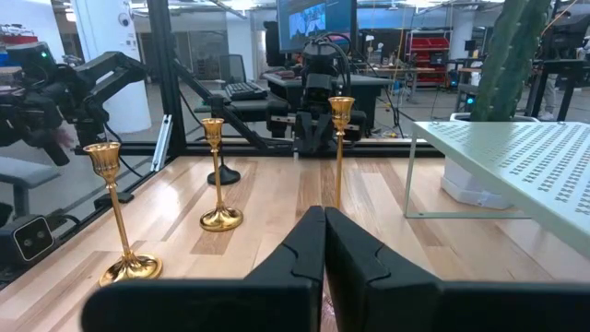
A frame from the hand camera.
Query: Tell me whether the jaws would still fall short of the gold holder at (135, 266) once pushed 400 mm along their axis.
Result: No
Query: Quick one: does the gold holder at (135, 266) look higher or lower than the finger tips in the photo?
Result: Lower
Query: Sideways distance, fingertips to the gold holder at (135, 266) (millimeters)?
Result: 201 mm to the left
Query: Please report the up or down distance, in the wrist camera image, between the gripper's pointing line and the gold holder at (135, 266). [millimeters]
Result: 179 mm down
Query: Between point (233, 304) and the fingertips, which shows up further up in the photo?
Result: The fingertips
